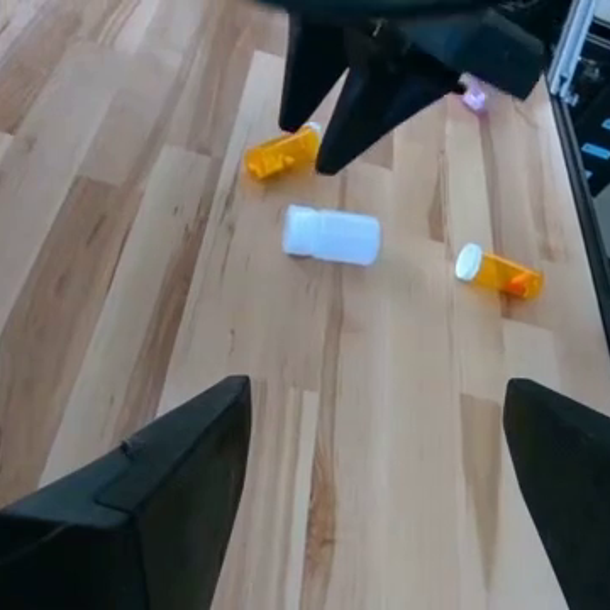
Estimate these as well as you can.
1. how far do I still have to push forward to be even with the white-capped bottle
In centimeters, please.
The approach depth from the fingertips to the white-capped bottle is about 26.2 cm.
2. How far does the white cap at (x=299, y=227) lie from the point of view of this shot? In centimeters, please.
The distance between the lens and the white cap at (x=299, y=227) is 36.2 cm.
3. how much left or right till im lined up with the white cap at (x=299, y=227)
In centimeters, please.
Relative to the jaws, the side-to-side position of the white cap at (x=299, y=227) is 3.7 cm to the left.
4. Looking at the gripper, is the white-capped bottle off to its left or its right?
To bring the tool in line with the white-capped bottle, nudge it left.
